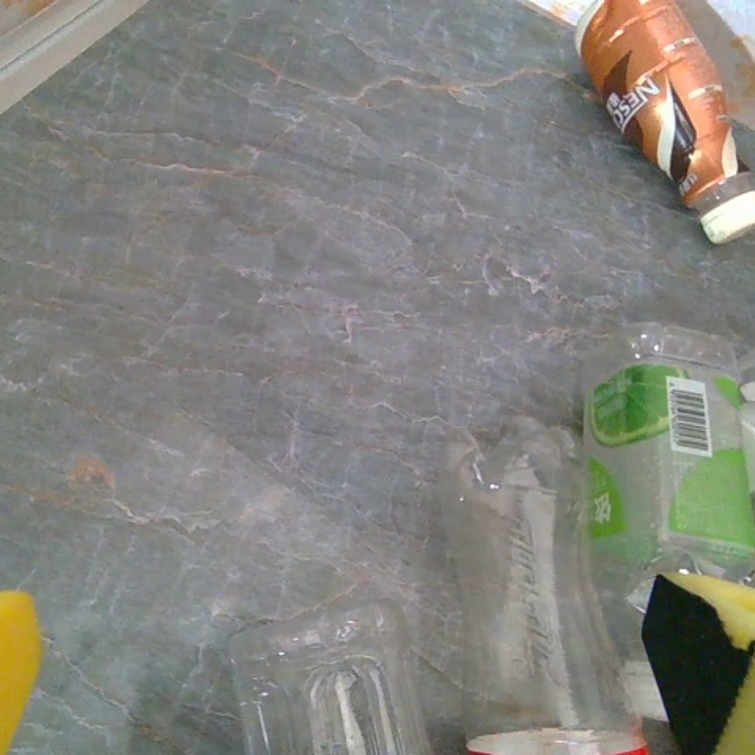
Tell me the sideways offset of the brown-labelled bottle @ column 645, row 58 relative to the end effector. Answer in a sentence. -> For the fingers to line up with the brown-labelled bottle @ column 645, row 58, the hand should shift 0.177 meters to the right.
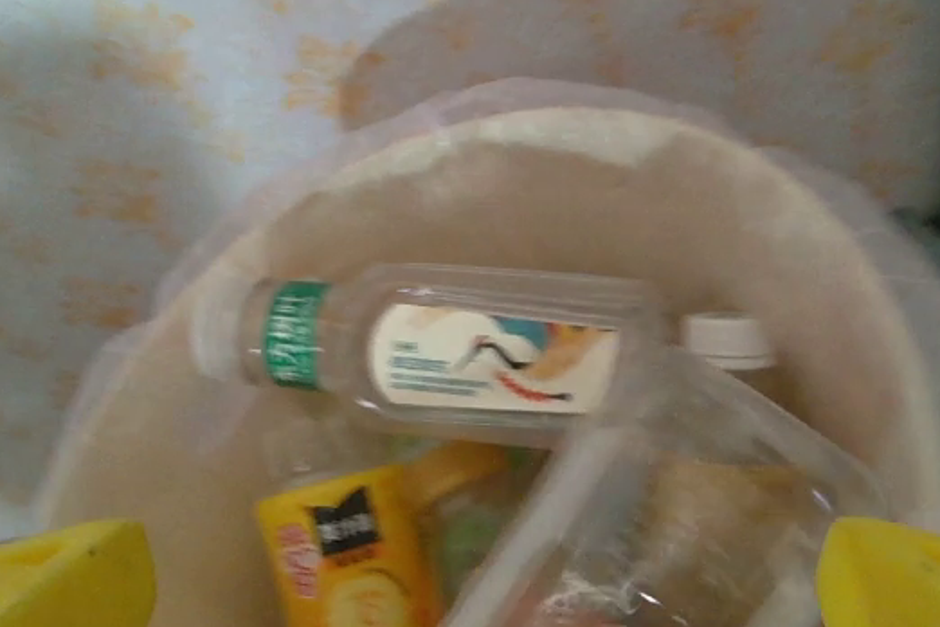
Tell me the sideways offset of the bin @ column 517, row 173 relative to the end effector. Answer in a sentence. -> For the fingers to line up with the bin @ column 517, row 173, the hand should shift 0.013 meters to the right.
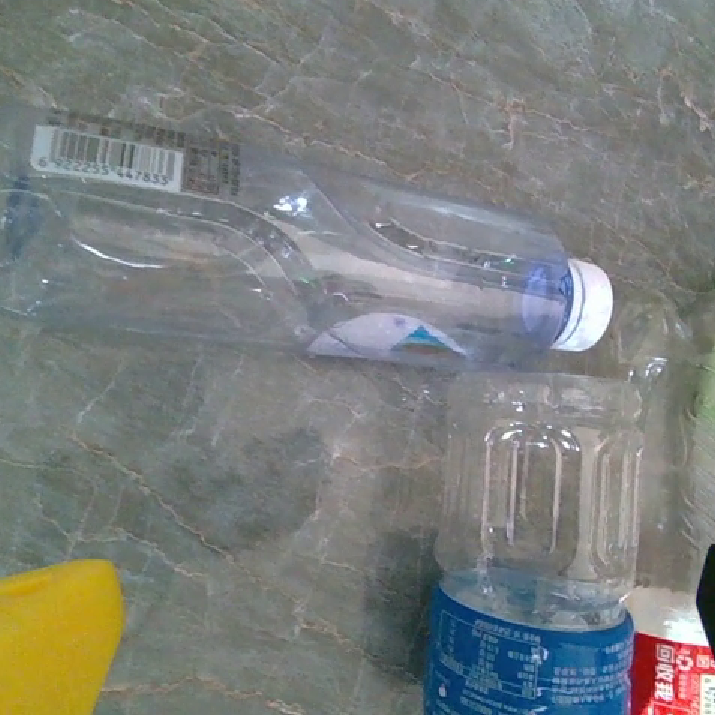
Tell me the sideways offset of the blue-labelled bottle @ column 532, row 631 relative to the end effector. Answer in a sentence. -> For the fingers to line up with the blue-labelled bottle @ column 532, row 631, the hand should shift 0.035 meters to the right.
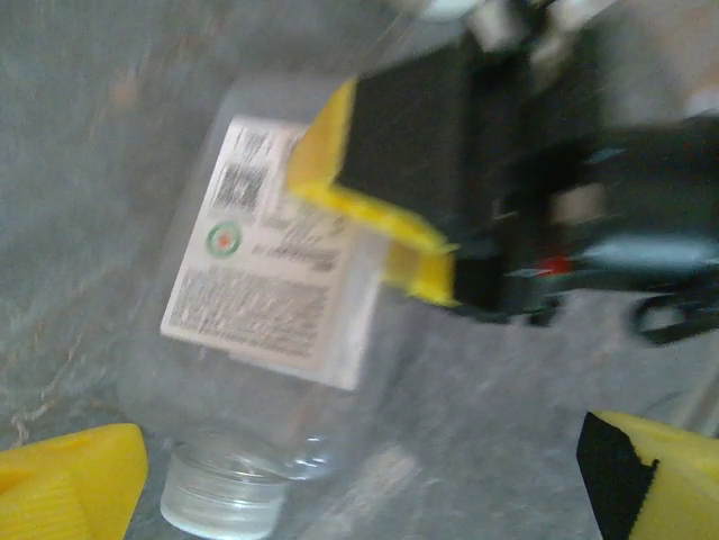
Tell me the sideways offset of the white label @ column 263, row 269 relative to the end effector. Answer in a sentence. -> For the fingers to line up with the white label @ column 263, row 269, the hand should shift 0.033 meters to the left.
